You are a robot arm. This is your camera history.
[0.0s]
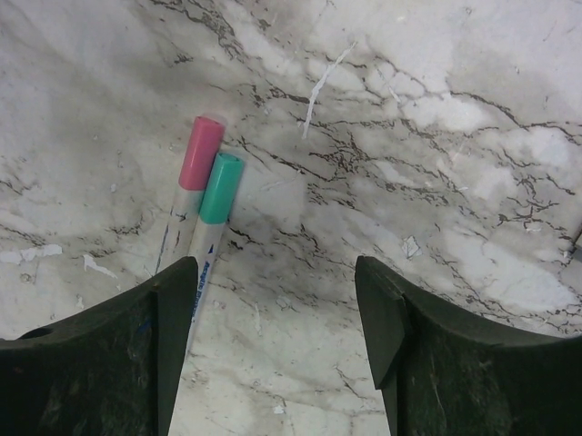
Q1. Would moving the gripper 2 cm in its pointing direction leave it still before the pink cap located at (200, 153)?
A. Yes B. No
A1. A.

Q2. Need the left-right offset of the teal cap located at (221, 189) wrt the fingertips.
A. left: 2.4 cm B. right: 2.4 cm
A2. A.

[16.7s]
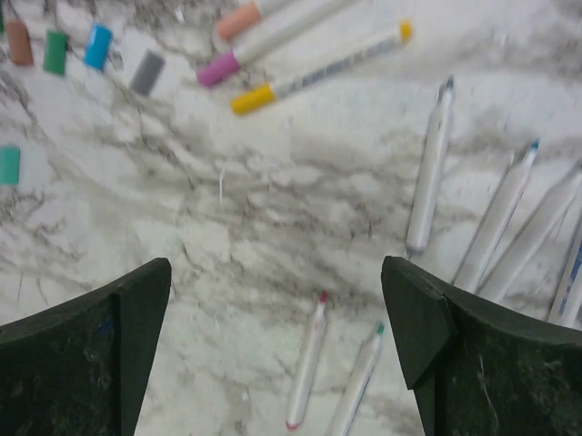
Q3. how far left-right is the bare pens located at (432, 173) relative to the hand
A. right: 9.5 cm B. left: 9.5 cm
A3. A.

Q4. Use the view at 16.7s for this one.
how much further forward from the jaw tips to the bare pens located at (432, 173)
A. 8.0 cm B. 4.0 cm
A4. A.

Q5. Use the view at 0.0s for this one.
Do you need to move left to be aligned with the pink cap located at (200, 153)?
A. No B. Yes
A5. B.

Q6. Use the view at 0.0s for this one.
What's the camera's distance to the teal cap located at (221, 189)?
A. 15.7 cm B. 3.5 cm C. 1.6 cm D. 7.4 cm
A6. A.

